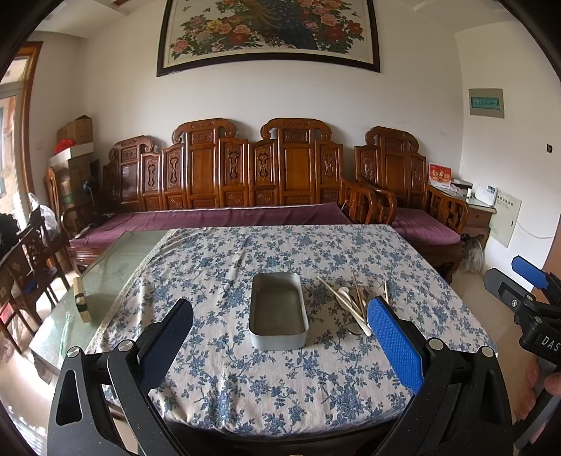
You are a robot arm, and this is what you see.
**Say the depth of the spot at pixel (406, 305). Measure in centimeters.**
Close to 50.8 centimetres.

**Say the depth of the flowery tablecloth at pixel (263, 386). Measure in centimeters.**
Close to 33.6 centimetres.

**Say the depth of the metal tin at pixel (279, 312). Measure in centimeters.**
Close to 51.3 centimetres.

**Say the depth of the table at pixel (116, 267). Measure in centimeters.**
Close to 65.5 centimetres.

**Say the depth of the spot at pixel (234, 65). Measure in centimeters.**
Close to 122.7 centimetres.

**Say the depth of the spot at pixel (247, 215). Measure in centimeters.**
Close to 138.9 centimetres.

